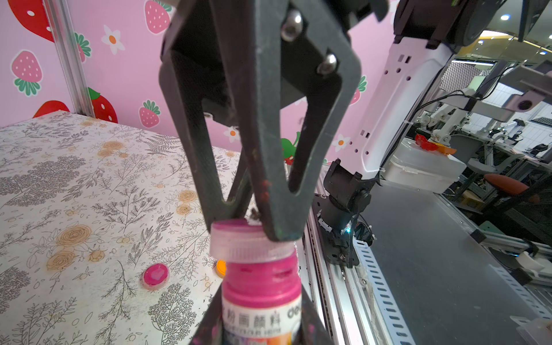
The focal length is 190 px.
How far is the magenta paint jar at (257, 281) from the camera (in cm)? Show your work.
Physical span ~ 2.7 cm
Endpoints: (221, 287), (298, 276)
Apparent span = sqrt((298 - 221)**2 + (287 - 276)**2) = 78 px
Depth = focal length * physical span / apparent span = 190 * 2.7 / 78 = 6.6 cm
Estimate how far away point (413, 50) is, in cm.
25.5
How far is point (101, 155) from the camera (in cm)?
45.1
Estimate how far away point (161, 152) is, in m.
0.516
